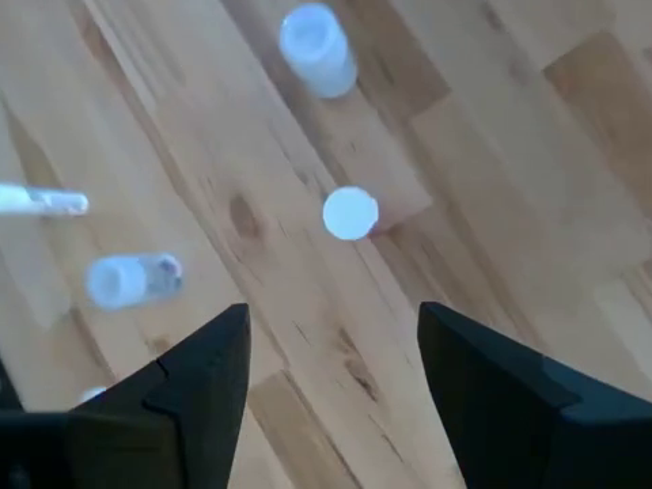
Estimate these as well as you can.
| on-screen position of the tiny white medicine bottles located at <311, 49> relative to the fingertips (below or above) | above |
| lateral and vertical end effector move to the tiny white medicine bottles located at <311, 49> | 5 mm left, 70 mm up |
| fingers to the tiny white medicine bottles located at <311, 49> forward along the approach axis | 147 mm |
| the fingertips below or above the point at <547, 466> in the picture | above |
